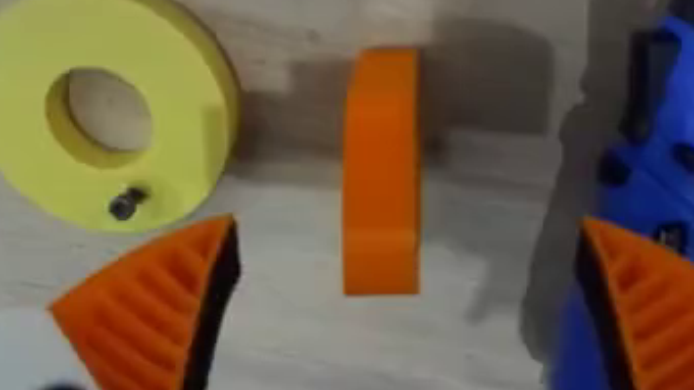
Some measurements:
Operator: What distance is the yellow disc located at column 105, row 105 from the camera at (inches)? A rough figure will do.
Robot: Looks like 11 in.
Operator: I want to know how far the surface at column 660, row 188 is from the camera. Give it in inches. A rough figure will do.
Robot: I'd estimate 9 in.
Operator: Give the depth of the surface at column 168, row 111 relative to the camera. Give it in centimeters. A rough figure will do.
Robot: Depth: 26 cm.
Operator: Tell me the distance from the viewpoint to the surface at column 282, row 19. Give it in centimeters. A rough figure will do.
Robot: Depth: 25 cm.
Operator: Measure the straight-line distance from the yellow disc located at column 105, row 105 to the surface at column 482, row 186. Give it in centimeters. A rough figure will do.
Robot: roughly 14 cm
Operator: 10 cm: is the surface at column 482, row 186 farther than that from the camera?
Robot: yes
